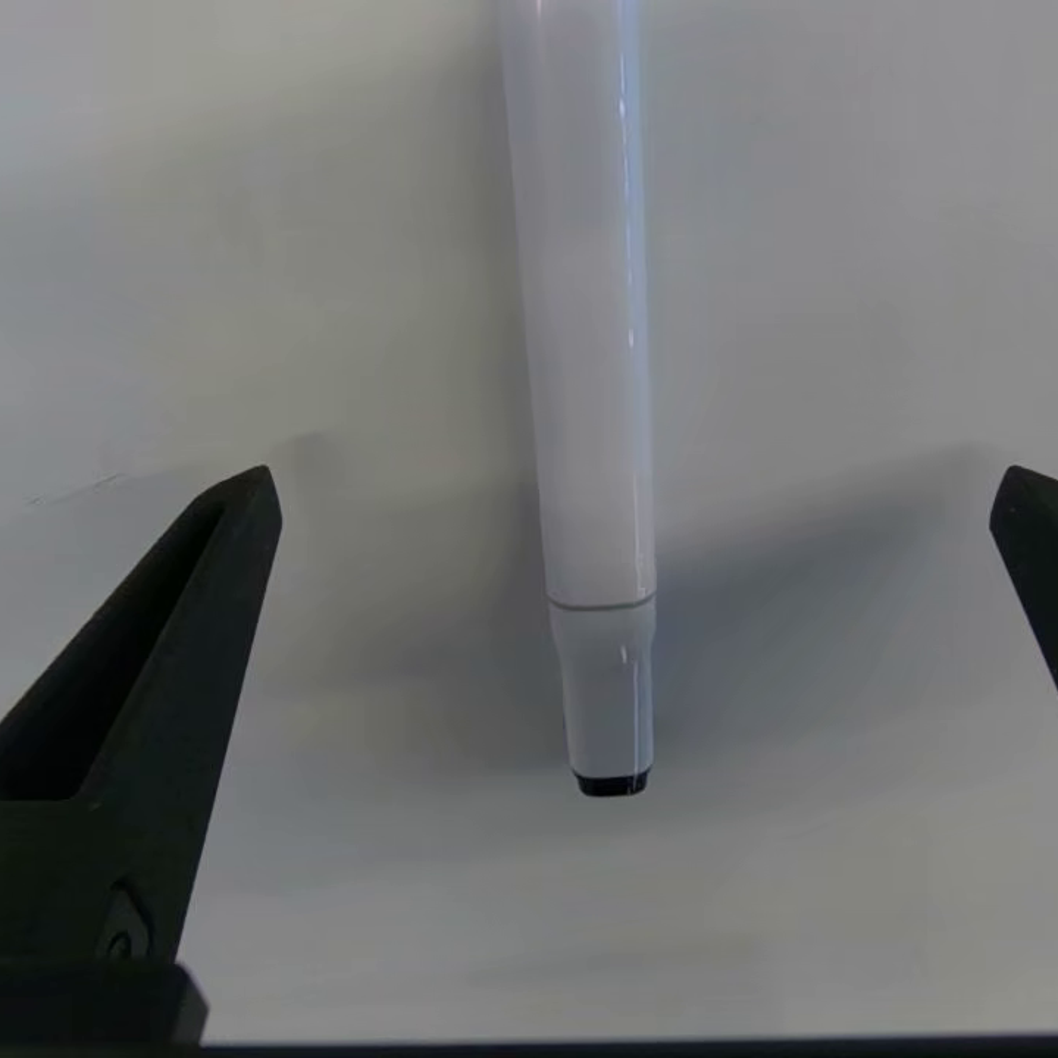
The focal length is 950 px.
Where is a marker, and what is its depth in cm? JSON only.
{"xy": [587, 368], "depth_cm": 12.9}
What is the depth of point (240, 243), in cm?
13.1
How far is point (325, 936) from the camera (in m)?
0.186
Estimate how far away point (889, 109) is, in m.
0.124
